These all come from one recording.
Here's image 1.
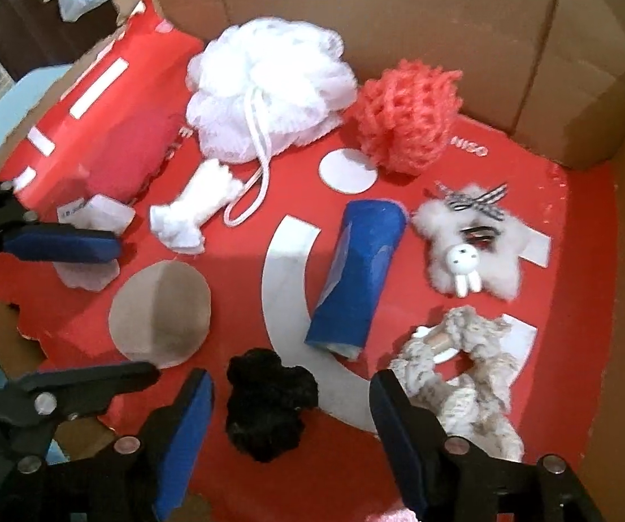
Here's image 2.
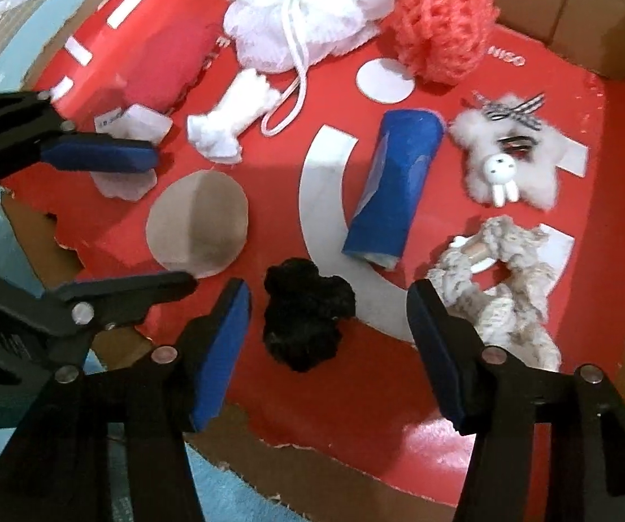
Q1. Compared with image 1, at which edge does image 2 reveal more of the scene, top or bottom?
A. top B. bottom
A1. B

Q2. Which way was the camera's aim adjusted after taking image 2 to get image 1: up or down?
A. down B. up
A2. B

